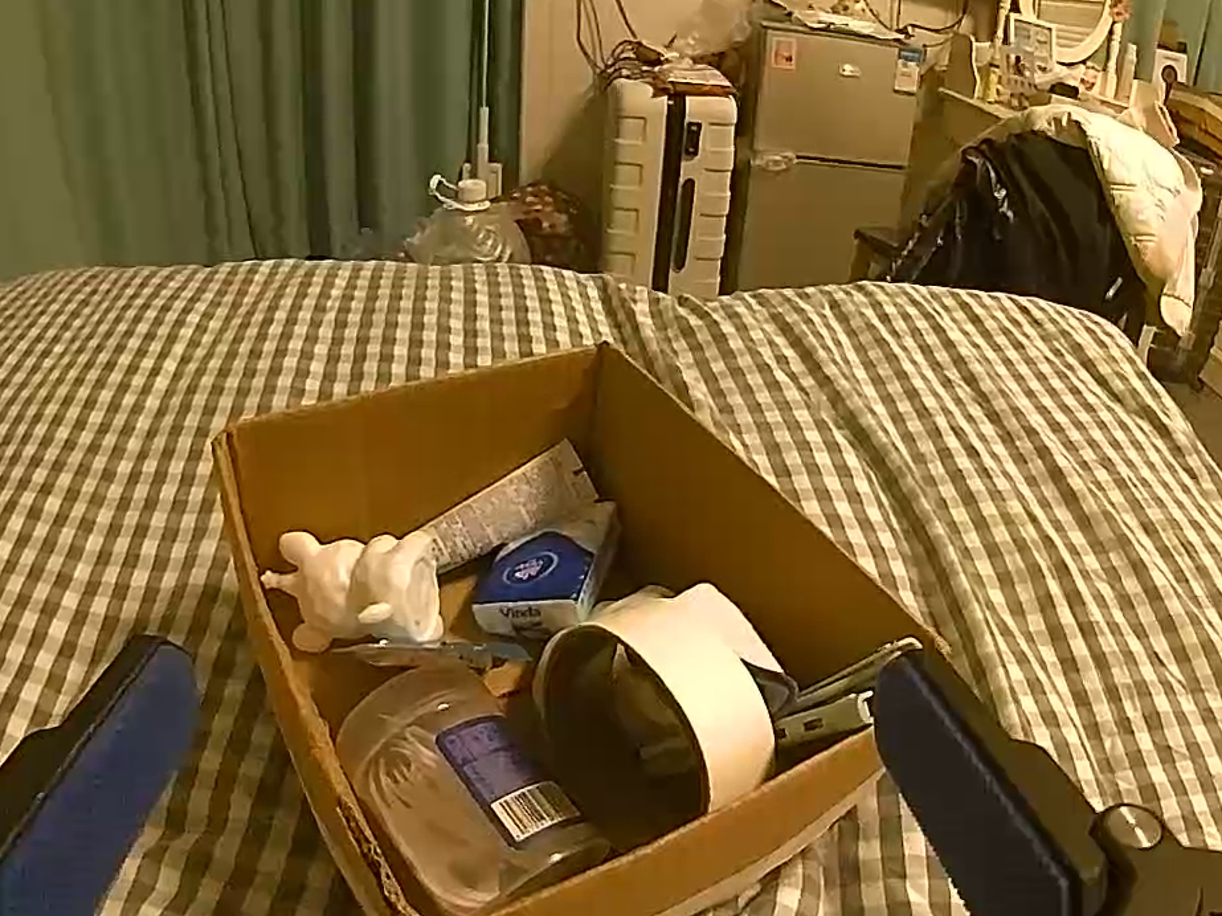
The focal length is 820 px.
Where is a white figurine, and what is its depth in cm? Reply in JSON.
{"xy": [351, 588], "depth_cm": 32.4}
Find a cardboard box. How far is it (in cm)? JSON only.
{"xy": [374, 462], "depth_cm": 34.6}
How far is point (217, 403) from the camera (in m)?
0.485
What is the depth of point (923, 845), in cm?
25.6
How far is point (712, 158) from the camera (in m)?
1.682
